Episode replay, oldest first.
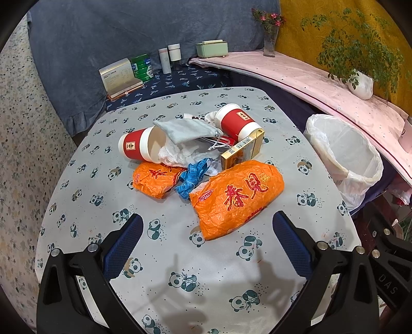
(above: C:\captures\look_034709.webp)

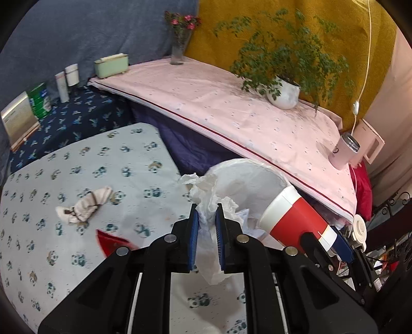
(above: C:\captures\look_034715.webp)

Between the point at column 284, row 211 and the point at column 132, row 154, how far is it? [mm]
360 mm

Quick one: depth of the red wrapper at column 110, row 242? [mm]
154 mm

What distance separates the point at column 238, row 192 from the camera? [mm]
483 mm

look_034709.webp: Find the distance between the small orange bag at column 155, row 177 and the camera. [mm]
249 mm

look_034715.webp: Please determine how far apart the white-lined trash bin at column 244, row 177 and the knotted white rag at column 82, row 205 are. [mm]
403 mm

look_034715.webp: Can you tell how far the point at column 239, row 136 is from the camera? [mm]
419 mm

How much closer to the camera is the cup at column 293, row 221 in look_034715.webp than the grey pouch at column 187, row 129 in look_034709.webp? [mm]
97 mm

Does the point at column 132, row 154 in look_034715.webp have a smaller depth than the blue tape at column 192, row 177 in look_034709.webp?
no

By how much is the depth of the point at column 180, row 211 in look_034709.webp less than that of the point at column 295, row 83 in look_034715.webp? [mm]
368 mm

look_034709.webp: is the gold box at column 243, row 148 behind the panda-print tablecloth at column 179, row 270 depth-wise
yes

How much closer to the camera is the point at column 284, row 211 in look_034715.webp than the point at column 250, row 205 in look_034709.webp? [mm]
63 mm

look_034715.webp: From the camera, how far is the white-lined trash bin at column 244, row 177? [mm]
438 mm

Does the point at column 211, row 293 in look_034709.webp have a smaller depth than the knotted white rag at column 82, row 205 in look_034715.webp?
yes

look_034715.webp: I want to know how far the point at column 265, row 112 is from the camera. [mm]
585 mm

